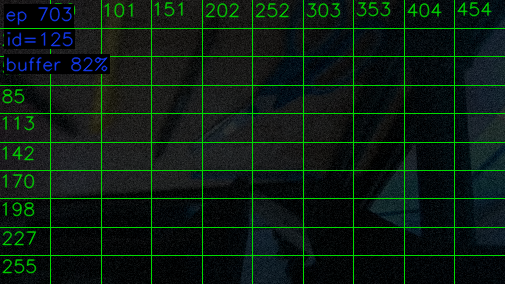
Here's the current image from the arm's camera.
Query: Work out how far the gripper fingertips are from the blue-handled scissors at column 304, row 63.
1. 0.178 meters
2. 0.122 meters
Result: 2
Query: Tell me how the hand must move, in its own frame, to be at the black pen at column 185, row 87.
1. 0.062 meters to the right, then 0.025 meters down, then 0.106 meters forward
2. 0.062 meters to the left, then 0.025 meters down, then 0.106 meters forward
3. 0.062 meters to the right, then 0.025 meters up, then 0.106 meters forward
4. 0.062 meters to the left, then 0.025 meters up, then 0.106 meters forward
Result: 4
